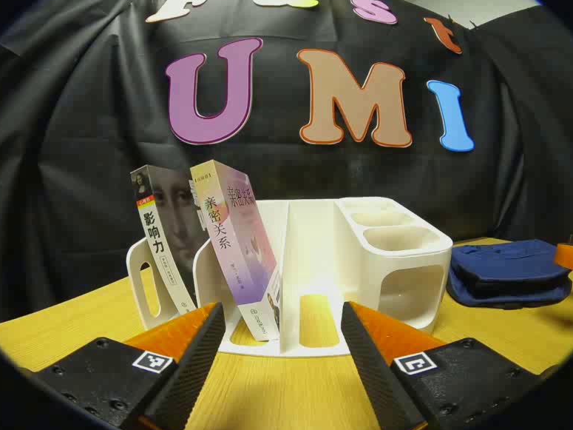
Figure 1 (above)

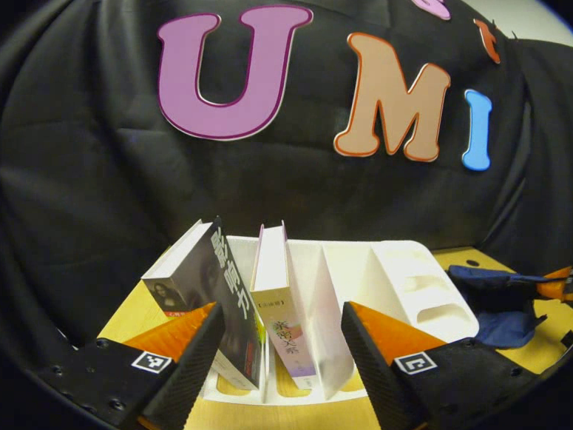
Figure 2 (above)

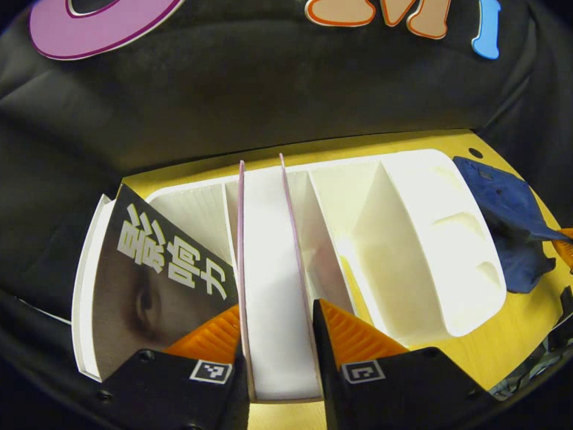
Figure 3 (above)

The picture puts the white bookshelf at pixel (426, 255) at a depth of 8 inches.
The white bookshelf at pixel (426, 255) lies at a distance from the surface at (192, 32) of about 14 inches.
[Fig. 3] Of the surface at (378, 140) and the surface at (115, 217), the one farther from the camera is the surface at (378, 140).
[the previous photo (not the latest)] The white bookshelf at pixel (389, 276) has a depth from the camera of 12 inches.
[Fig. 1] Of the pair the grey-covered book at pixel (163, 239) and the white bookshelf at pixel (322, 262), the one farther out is the white bookshelf.
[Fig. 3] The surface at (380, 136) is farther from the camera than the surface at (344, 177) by 12 inches.
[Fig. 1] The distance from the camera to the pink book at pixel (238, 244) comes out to 9 inches.
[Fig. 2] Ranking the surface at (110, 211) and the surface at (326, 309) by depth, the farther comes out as the surface at (110, 211).
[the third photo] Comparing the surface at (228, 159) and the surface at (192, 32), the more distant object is the surface at (228, 159).
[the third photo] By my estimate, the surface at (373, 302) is 12 inches from the camera.
